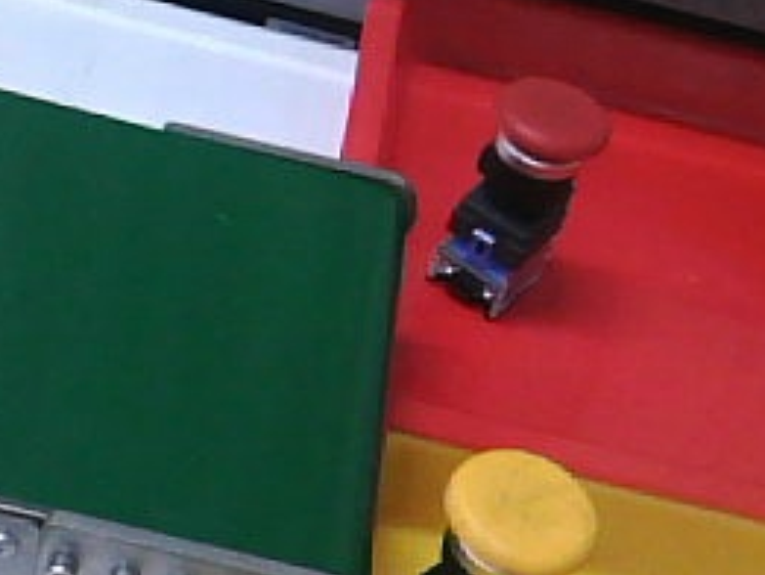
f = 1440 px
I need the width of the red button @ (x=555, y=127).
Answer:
A gripper closing on the red button @ (x=555, y=127) needs an opening of about 1.3 inches.
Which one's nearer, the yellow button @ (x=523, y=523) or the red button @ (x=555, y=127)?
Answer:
When the yellow button @ (x=523, y=523) and the red button @ (x=555, y=127) are compared by distance to the camera, the closer is the yellow button.
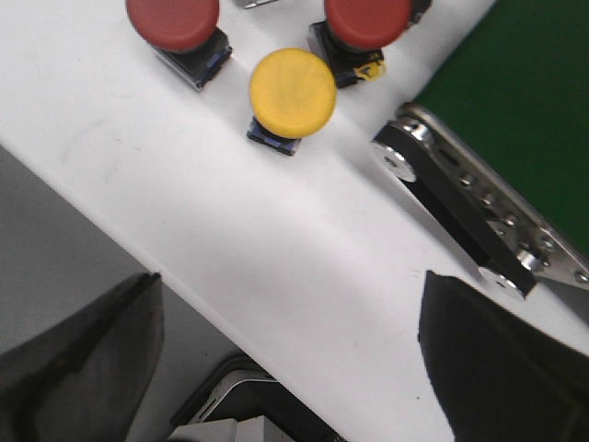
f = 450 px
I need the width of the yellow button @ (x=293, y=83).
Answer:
A gripper closing on the yellow button @ (x=293, y=83) needs an opening of about 1.4 inches.
